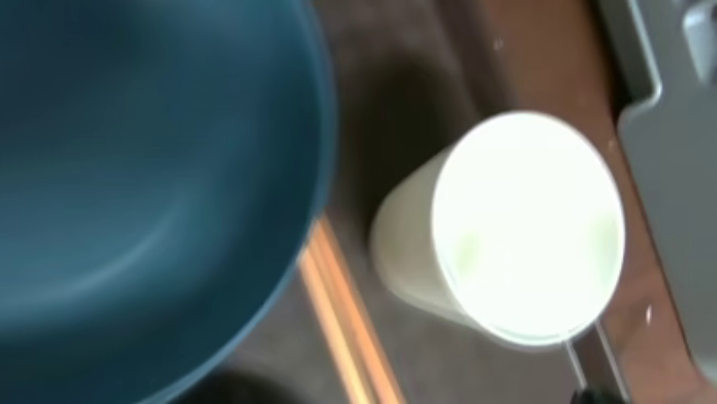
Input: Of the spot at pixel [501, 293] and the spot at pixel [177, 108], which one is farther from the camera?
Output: I think the spot at pixel [177, 108].
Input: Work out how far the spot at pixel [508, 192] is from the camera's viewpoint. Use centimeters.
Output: Looks like 18.2 centimetres.
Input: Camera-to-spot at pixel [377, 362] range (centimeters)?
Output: Somewhere near 24.5 centimetres.
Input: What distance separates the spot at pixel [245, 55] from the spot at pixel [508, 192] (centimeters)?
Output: About 11.0 centimetres apart.
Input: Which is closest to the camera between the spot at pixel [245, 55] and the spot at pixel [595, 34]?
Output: The spot at pixel [245, 55] is the nearer one.
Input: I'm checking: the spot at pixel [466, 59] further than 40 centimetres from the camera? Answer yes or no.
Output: no
